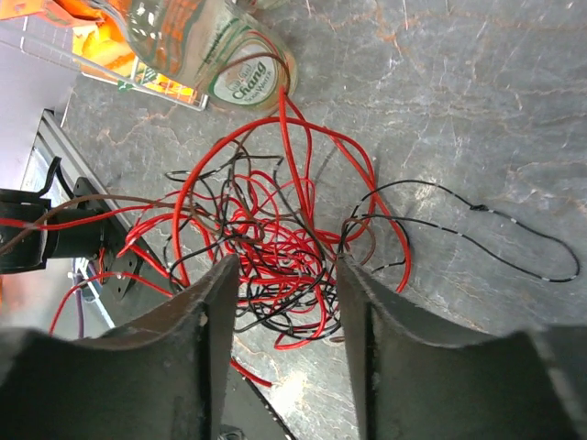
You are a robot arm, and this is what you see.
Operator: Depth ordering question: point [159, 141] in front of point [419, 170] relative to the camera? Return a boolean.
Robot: False
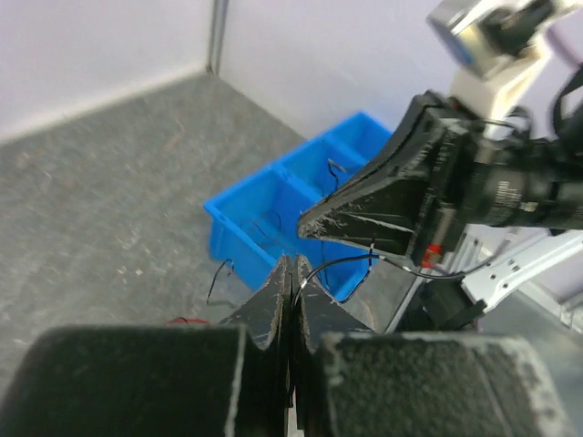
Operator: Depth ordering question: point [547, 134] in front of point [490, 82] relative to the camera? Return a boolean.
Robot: False
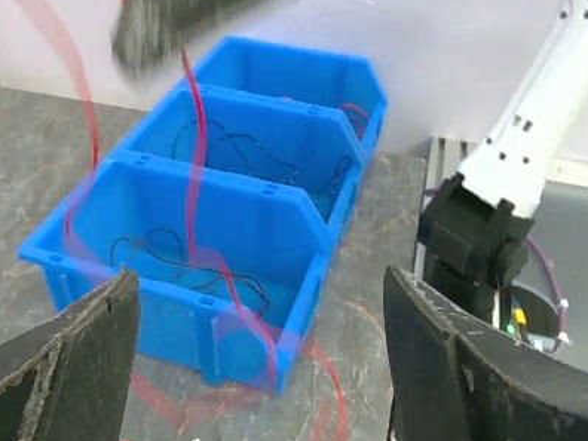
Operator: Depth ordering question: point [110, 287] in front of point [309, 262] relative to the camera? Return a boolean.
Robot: True
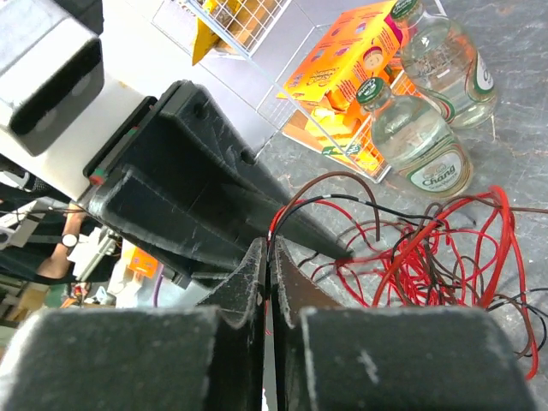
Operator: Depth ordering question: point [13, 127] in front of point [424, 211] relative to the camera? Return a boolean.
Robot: True
